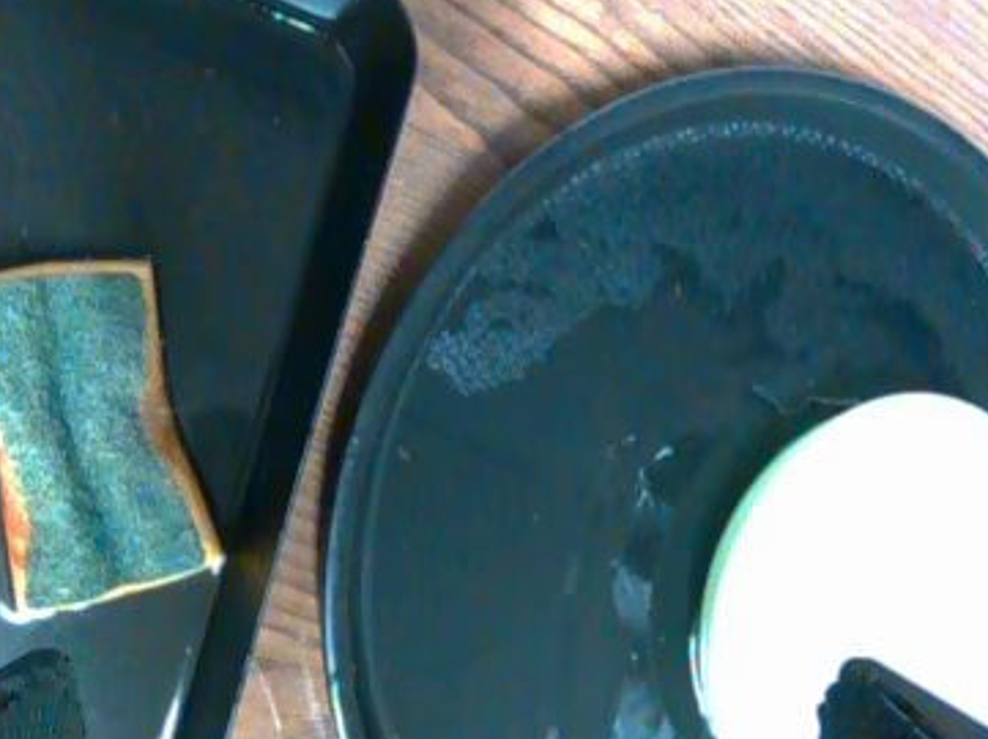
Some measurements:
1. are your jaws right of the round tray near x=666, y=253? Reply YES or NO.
NO.
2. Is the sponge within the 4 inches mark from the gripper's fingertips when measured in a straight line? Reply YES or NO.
NO.
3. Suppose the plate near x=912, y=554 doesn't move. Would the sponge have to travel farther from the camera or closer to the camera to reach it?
farther
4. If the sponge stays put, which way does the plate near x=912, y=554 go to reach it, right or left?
left
